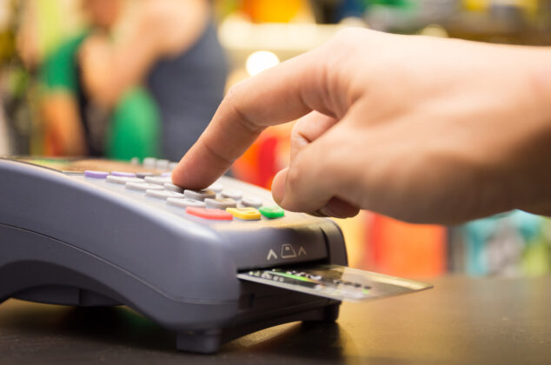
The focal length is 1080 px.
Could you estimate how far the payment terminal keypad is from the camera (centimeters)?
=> 40.9
